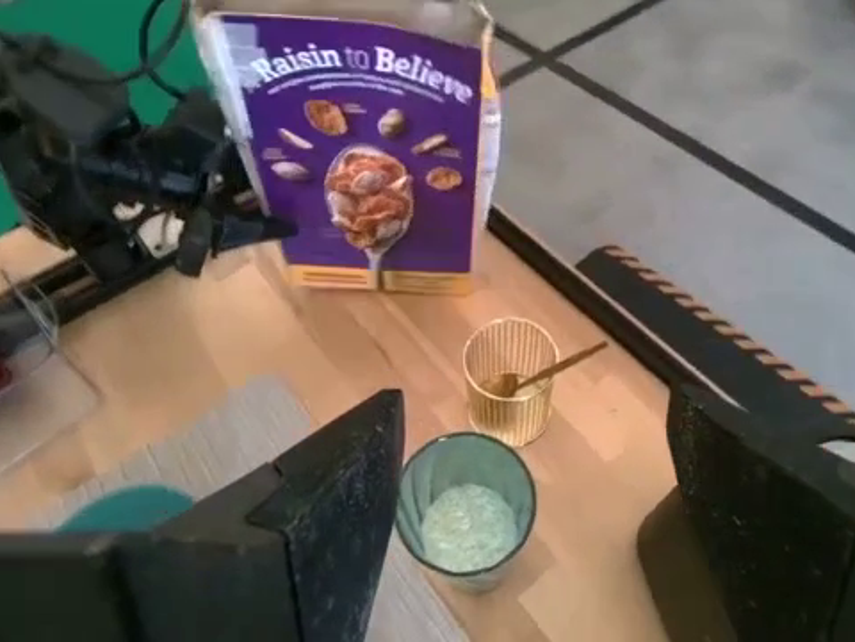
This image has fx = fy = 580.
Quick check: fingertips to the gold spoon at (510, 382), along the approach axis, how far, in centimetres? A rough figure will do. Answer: 40 cm.
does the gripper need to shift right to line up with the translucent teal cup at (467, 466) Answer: No.
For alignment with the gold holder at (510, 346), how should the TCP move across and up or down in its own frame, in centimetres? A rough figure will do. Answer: Right: 2 cm and down: 15 cm.
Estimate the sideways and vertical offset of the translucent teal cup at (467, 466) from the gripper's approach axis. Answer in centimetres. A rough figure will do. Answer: Left: 2 cm and down: 20 cm.
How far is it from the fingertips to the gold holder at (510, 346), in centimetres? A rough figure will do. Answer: 41 cm.
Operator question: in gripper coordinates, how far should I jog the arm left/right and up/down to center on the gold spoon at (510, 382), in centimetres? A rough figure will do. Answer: Right: 2 cm and down: 19 cm.
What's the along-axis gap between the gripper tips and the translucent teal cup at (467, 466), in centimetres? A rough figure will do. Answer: 27 cm.
